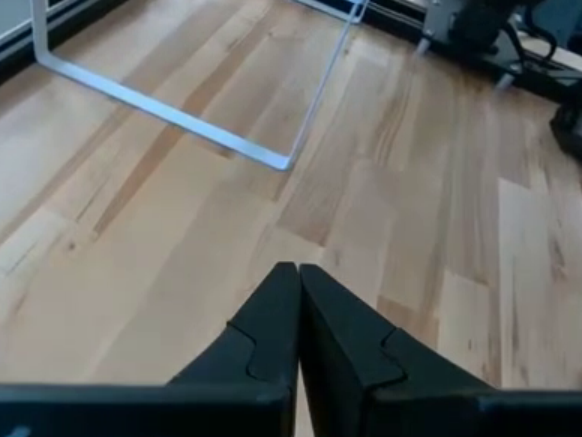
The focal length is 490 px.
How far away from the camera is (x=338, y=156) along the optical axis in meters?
0.42

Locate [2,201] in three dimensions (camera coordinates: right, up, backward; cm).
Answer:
(-18.0, 1.0, -29.0)

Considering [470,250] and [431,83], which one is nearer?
[470,250]

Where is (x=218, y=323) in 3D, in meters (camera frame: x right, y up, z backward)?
(-0.043, -0.061, -0.283)

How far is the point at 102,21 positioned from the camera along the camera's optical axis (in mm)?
449

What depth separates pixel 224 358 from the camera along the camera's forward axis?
0.06 meters

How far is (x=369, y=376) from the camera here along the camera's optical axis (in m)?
0.06

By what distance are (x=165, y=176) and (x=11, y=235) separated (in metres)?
0.11

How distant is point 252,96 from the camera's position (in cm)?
43.8

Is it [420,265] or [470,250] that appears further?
[470,250]

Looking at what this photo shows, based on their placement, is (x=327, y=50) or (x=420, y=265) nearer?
(x=420, y=265)

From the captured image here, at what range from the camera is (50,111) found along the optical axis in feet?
1.16

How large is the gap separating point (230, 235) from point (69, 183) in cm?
11.3

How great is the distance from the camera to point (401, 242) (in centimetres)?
37.2

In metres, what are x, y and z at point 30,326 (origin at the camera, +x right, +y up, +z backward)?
(-0.137, -0.057, -0.249)

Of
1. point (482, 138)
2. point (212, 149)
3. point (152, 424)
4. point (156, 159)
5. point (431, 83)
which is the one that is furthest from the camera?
point (431, 83)

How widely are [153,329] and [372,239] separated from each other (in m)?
0.17

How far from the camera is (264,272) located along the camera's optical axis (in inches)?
12.46

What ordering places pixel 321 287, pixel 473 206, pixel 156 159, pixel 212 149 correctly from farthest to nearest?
pixel 473 206
pixel 212 149
pixel 156 159
pixel 321 287

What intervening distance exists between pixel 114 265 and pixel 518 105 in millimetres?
497

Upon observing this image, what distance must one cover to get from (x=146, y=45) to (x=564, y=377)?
0.43m

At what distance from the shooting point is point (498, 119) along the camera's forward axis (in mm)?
542

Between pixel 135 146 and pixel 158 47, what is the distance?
142mm
